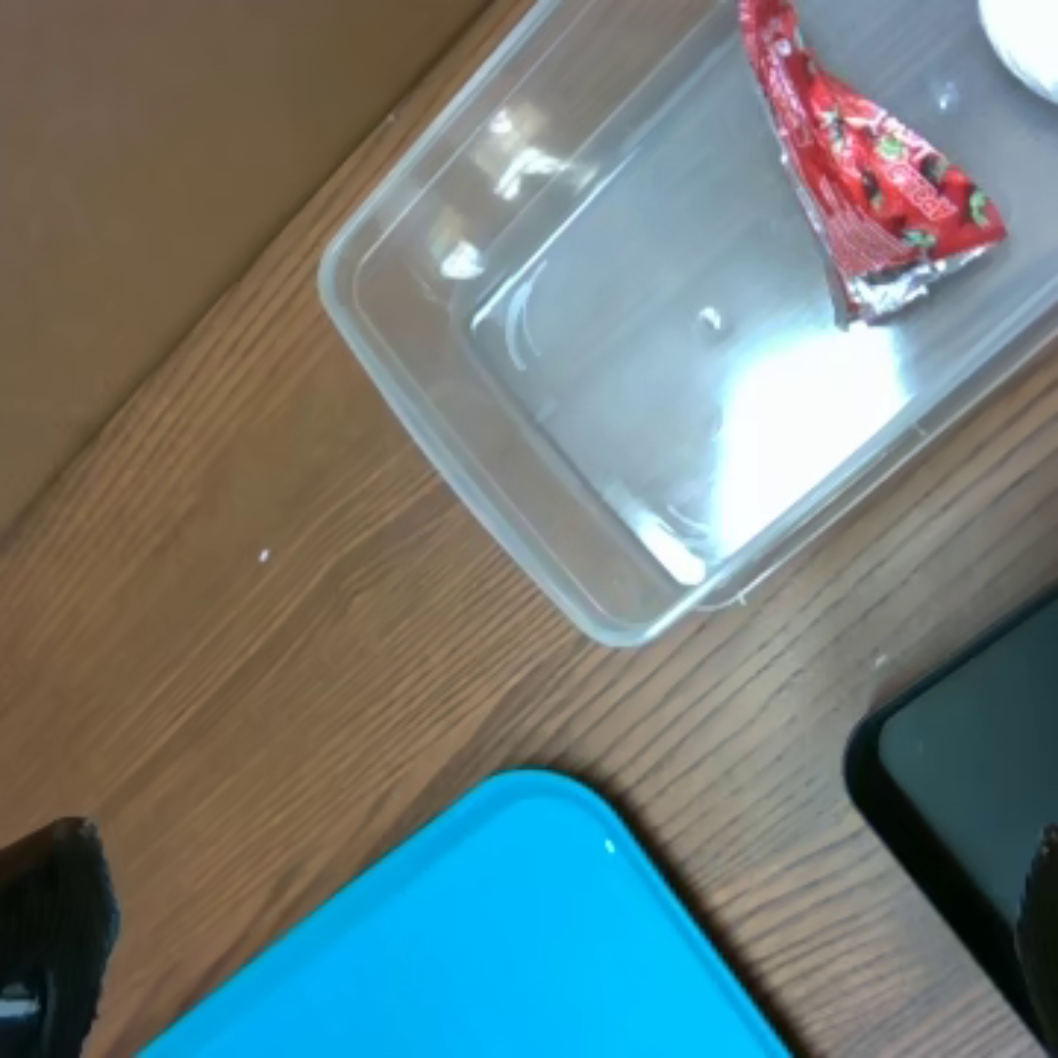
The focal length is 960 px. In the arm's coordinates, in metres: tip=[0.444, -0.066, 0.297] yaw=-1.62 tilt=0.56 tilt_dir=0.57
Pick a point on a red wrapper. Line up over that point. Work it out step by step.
Red wrapper: at (865, 163)
Spot straight below the gripper: (826, 625)
Error right in the picture ≈ 0.016 m
Error up in the picture ≈ 0.181 m
Picture right, in the arm's axes = (cos(yaw), sin(yaw)) = (cos(-1.62), sin(-1.62)) = (-0.049, -0.999)
Picture up, in the arm's axes = (-sin(yaw), cos(yaw)) = (0.999, -0.049)
Move = error right × picture right + error up × picture up = 0.016 × (-0.049, -0.999) + 0.181 × (0.999, -0.049) = (0.180, -0.025) m
New position = tip + move = (0.444, -0.066) + (0.180, -0.025) = (0.624, -0.091) m
Length of the move = √(0.180² + (-0.025)²) = 0.182 m
Lined up already (within 0.02 m)? 0.182 ≥ 0.02, so no
